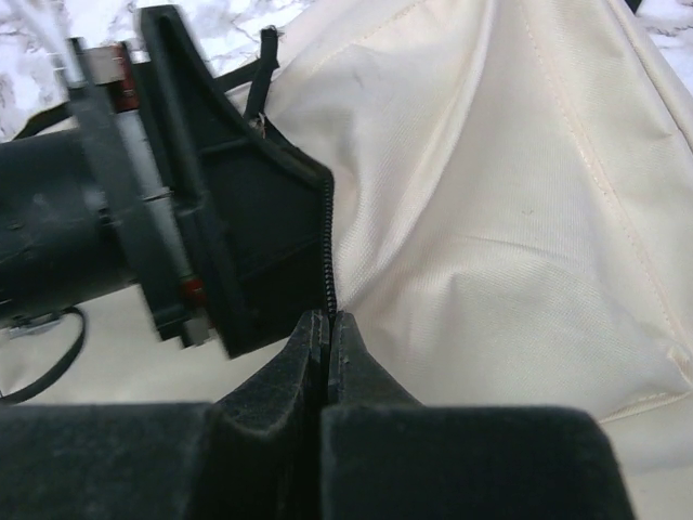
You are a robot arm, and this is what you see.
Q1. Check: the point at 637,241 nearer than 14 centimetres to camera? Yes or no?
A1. No.

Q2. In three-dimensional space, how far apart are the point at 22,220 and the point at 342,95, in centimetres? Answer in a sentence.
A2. As the crow flies, the point at 22,220 to the point at 342,95 is 13.8 centimetres.

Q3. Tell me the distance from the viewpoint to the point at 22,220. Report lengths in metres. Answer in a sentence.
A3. The depth of the point at 22,220 is 0.132 metres.

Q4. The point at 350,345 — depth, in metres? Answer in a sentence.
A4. The camera sees the point at 350,345 at a depth of 0.112 metres.

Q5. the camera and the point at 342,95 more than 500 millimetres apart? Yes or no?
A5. No.

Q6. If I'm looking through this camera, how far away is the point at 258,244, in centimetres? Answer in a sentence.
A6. The camera sees the point at 258,244 at a depth of 15.3 centimetres.

